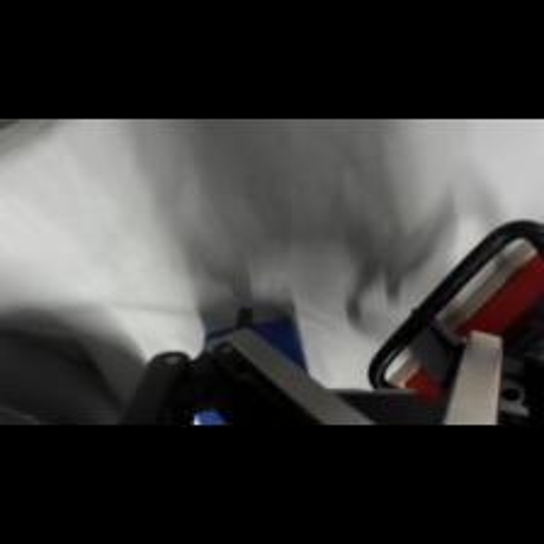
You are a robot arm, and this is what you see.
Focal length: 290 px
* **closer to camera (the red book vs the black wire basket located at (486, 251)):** The black wire basket.
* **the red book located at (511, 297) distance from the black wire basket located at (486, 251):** 6.7 cm.
